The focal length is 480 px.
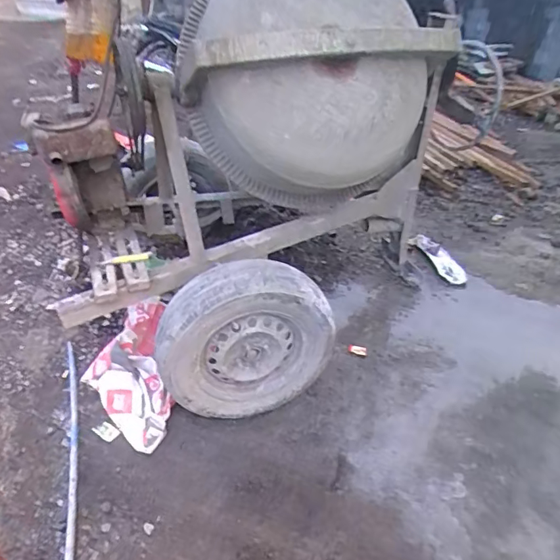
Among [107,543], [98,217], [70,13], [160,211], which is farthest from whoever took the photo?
[160,211]

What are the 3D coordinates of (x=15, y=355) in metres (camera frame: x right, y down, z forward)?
(-0.987, 0.283, 1.776)

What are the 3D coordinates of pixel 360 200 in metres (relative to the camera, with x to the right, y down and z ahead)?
(0.354, -0.348, 2.092)

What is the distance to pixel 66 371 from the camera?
5.740 feet

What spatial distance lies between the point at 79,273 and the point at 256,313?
1089 mm

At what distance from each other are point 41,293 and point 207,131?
1108mm

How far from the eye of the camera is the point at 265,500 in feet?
4.619

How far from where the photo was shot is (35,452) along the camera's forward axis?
1.481m

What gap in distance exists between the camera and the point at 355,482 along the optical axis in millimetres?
1492

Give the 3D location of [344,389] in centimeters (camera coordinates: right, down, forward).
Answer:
(24.5, 41.8, 182.0)

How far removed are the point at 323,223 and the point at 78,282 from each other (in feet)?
3.642

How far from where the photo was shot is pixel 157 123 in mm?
1607

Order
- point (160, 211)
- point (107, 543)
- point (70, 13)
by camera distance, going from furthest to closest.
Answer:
point (160, 211)
point (70, 13)
point (107, 543)

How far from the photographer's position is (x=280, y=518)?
1.359 m

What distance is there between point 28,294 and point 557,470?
2174 mm

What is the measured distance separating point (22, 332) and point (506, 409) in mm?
1904

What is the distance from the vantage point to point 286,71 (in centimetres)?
128.9

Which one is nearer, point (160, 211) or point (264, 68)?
point (264, 68)

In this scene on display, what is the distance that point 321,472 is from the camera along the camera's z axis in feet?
4.959

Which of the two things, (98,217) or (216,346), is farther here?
(98,217)

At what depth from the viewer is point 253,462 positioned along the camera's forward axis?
152.8cm

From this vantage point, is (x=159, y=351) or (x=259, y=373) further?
(x=259, y=373)

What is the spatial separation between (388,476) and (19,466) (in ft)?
3.718
